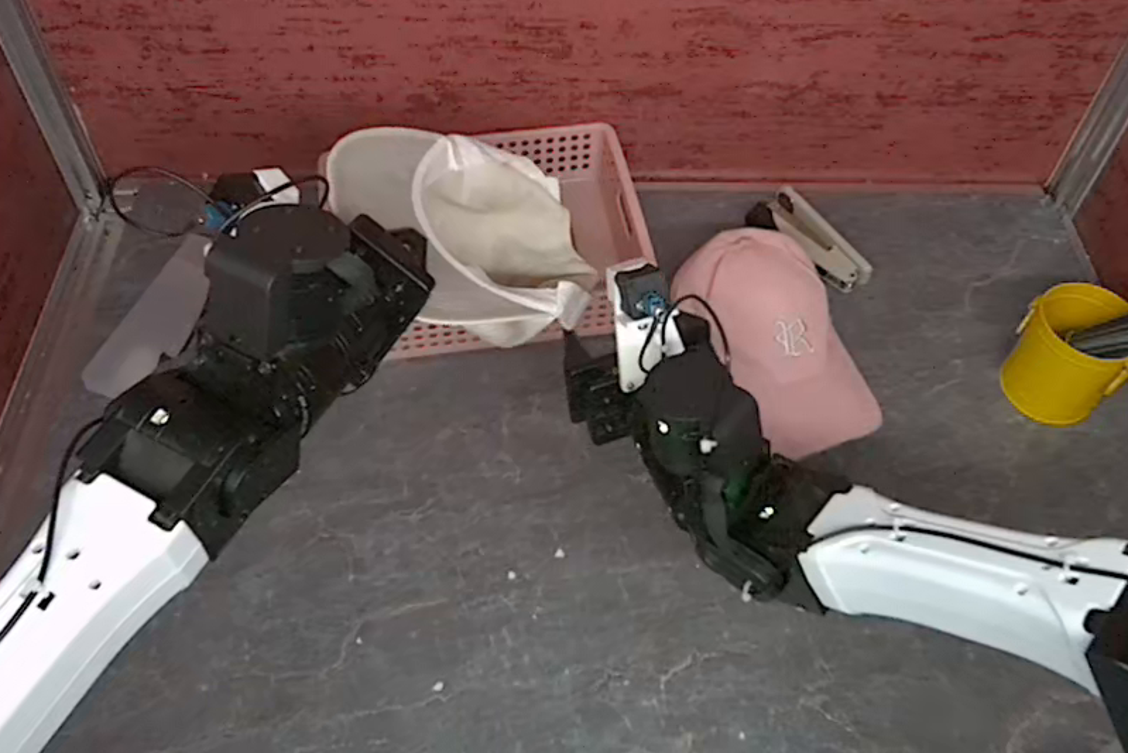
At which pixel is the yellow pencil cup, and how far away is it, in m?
(1048, 379), 0.971 m
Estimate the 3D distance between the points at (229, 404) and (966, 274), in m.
0.905
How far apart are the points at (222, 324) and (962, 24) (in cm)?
89.8
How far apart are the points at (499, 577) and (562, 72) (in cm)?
54.7
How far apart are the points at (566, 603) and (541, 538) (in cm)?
6.4
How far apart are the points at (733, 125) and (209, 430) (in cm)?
85.1
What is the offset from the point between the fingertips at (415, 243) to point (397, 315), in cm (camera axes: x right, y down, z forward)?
-0.1, 4.8, -9.2
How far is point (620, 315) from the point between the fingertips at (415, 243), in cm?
15.4
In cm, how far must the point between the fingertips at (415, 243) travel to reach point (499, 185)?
15.9
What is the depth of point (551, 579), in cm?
92.5
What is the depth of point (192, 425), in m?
0.496
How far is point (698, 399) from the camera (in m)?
0.632
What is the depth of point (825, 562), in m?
0.603
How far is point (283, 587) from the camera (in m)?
0.916
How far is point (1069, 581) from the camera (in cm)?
49.9
